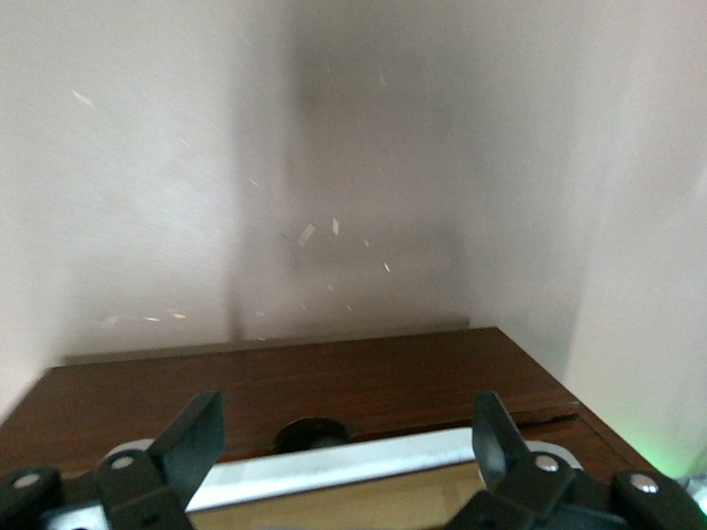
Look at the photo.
The handle at [365, 464] and the point at [677, 101]: which is further from the camera?

the point at [677, 101]

What distance separates the point at [238, 317] from the camera in centimetres?

30.3 centimeters

please estimate depth for the point at [446, 86]
I need it in centimetres.

28.1 centimeters

Let me know the depth of the point at [599, 289]. I need it in centimetres.

37.0 centimeters

Let me know the depth of the point at [146, 203]. I need it in centimetres.

26.4 centimeters

how far is it the point at [446, 86] to the handle at [365, 464]
I need it in centimetres.

23.3 centimeters

